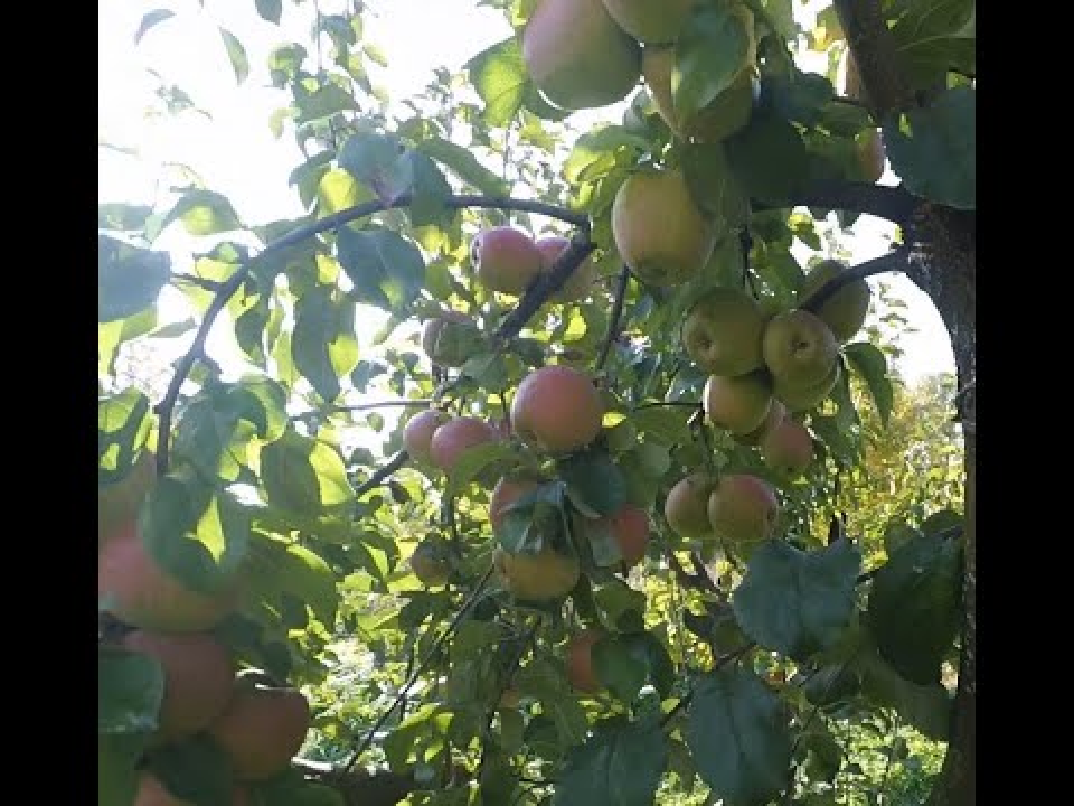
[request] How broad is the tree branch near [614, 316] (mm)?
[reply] 8 millimetres.
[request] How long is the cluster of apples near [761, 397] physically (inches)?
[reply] 9 inches.
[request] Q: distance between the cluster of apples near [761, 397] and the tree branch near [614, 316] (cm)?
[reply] 15 centimetres.
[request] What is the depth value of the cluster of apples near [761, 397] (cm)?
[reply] 127 centimetres.
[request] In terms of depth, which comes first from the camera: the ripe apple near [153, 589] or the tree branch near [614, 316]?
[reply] The ripe apple.
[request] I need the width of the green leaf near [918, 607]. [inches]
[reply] 2 inches.
